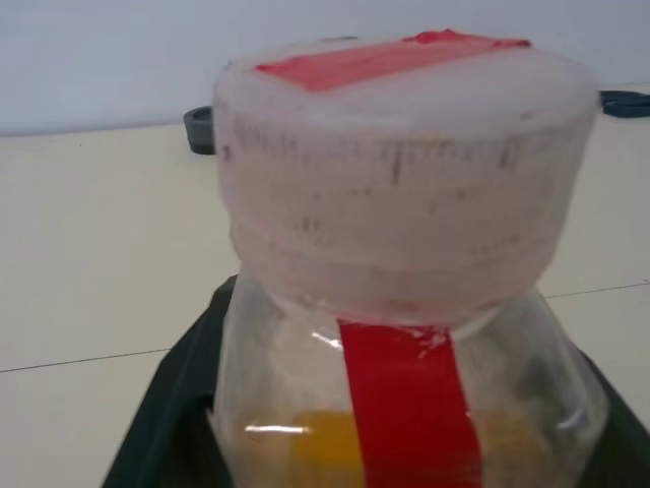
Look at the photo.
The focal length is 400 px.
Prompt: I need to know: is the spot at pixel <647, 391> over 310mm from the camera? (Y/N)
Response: N

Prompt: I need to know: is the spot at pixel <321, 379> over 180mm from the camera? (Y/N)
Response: N

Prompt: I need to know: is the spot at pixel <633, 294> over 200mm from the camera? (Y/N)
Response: Y

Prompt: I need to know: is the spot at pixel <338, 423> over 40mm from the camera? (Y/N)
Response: Y

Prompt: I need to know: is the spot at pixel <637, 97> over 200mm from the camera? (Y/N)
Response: Y

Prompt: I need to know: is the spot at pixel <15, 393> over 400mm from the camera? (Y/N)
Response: N

